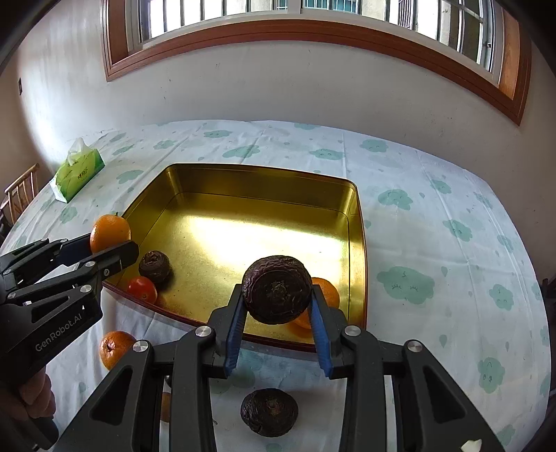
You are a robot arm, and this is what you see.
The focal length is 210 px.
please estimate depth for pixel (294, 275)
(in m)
0.11 m
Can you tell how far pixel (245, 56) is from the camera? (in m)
0.44 m
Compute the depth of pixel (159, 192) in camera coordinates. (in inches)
9 in
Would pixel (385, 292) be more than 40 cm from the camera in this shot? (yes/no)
no
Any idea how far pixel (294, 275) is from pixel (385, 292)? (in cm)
13 cm
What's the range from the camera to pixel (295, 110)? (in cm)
53 cm
